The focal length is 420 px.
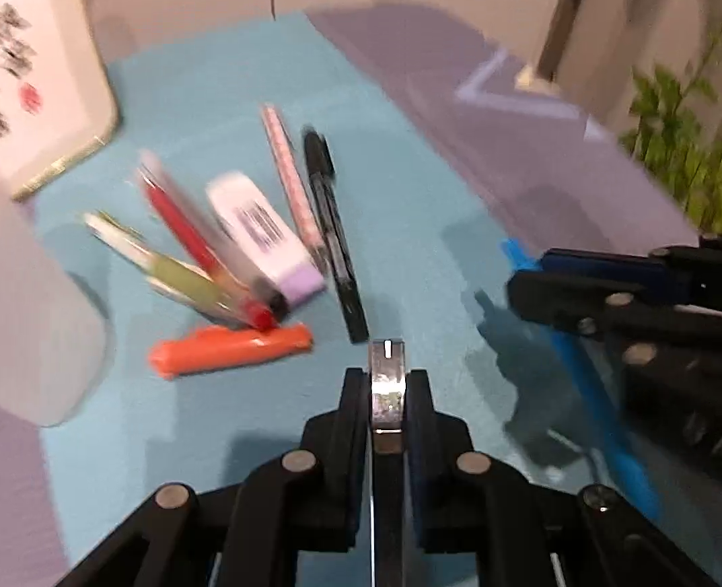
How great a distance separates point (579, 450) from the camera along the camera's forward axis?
0.471 feet

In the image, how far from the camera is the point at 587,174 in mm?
237

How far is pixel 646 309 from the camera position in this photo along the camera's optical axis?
0.09 metres

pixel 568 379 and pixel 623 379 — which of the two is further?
pixel 568 379

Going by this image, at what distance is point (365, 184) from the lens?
0.721 feet

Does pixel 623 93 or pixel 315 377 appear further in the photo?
pixel 623 93

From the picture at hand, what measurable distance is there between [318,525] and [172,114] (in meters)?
0.28

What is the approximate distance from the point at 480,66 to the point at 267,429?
0.32 metres

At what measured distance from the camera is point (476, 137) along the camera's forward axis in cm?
24.8

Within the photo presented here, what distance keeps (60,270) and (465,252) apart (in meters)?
0.18

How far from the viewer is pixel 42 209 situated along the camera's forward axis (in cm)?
20.6

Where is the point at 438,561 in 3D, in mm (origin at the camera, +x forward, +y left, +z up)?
(122, -26, -96)

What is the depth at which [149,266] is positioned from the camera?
0.17 meters

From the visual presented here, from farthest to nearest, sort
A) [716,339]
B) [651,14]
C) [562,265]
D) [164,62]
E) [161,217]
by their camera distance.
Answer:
[651,14] → [164,62] → [161,217] → [562,265] → [716,339]

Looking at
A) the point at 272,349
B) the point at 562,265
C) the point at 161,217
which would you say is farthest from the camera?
the point at 161,217

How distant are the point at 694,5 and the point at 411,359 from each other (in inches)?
29.25

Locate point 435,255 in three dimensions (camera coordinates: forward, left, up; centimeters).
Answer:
(19.6, -3.6, 1.8)

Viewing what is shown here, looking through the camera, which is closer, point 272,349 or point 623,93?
point 272,349

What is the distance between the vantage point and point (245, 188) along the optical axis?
191 mm

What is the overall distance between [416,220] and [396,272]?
0.04 m

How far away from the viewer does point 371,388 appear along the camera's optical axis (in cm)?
11.9

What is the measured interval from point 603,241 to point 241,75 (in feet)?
0.93

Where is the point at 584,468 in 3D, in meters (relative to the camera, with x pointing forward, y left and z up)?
(0.139, -0.089, -0.072)
